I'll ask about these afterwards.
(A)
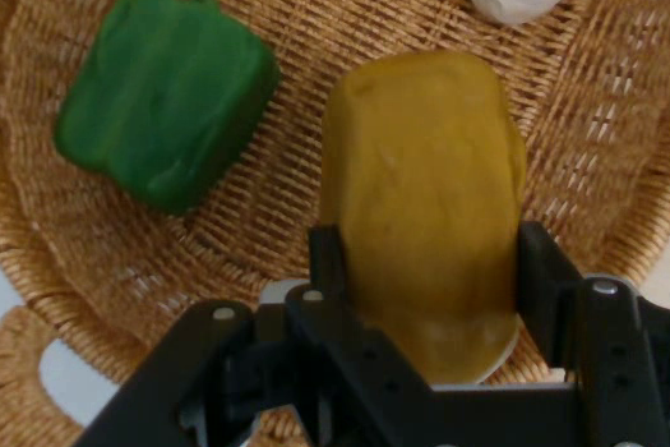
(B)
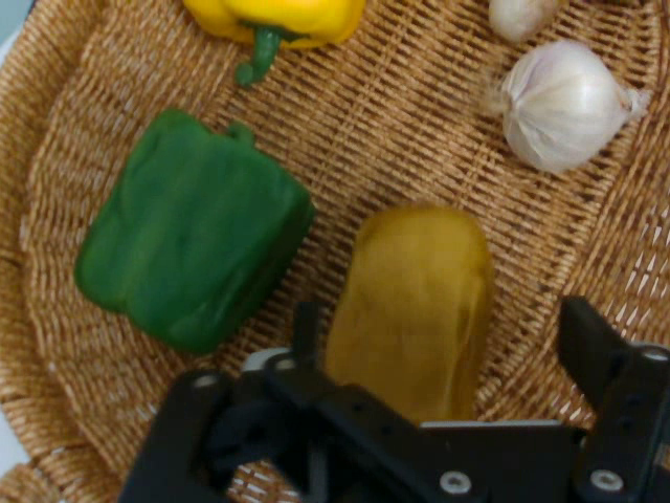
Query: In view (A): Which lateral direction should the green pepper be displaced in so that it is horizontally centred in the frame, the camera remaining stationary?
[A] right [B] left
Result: [A] right
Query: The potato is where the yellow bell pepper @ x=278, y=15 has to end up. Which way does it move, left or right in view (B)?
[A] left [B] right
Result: [B] right
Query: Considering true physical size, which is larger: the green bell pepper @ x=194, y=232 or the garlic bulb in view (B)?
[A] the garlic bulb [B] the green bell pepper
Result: [B] the green bell pepper
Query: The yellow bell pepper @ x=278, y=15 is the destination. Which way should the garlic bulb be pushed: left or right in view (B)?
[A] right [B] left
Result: [B] left
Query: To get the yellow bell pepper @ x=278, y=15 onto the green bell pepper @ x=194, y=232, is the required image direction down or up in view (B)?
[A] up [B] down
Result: [B] down
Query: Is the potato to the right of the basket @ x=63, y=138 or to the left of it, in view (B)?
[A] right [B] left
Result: [A] right
